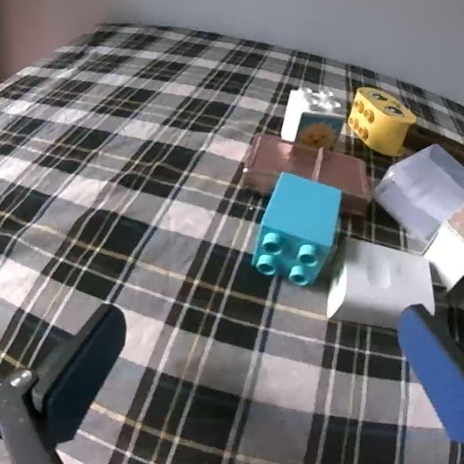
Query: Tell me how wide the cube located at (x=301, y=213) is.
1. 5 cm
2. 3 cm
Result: 2.
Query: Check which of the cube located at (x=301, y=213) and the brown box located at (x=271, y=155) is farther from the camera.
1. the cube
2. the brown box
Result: 2.
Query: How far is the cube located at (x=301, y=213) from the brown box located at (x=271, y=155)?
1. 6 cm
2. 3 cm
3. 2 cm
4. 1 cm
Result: 1.
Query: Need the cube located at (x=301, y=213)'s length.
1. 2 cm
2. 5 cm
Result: 2.
